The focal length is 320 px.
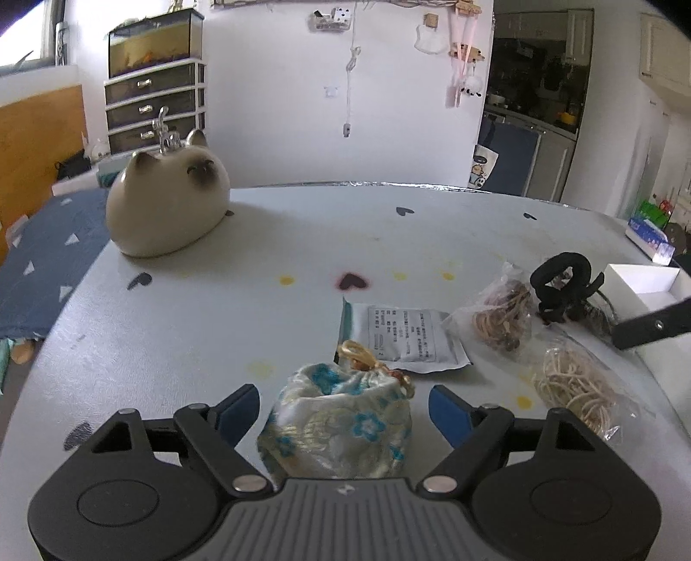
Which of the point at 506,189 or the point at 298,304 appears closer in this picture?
the point at 298,304

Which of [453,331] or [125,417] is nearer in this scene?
[125,417]

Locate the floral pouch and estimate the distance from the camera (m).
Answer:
(341, 425), 0.119 m

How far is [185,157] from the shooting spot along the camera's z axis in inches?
11.99

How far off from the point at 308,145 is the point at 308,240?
99.1 cm

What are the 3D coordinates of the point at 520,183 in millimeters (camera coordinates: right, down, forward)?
(952, -714, 1451)

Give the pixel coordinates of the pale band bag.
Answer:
[575,389]

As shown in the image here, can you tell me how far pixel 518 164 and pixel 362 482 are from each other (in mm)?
1785

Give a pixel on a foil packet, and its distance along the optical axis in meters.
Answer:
[406,339], 0.245 meters

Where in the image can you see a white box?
(648,281)

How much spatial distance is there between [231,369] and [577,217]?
72.8cm

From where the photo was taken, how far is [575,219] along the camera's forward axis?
54.6 cm

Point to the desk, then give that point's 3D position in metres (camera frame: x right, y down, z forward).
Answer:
[268,242], at (-0.086, -0.082, 0.351)

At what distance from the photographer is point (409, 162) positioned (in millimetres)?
1261

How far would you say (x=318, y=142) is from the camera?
3.762ft

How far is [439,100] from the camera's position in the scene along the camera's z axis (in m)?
1.079

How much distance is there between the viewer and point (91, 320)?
0.787 ft

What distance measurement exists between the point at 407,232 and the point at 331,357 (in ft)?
0.745

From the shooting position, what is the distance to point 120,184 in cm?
26.8

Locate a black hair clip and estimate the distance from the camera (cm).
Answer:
[562, 285], 26.3 cm

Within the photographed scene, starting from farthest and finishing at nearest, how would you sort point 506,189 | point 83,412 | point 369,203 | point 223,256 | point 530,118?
point 530,118, point 506,189, point 369,203, point 223,256, point 83,412

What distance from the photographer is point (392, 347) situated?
23.8 cm

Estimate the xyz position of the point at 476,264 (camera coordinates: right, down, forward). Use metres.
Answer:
(0.152, -0.058, 0.349)
